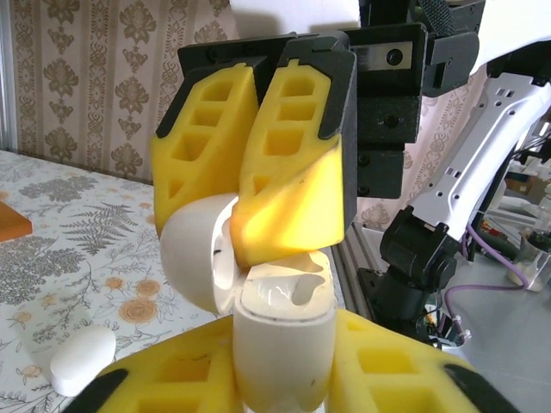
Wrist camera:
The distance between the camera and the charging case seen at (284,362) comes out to 5.8 cm.
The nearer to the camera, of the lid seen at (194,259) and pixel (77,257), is the lid seen at (194,259).
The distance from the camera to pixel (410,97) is 12.6 cm.
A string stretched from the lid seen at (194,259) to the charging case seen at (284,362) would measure 2.7 cm.
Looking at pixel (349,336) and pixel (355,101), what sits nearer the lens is pixel (349,336).
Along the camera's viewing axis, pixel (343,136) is 8.6 cm out.
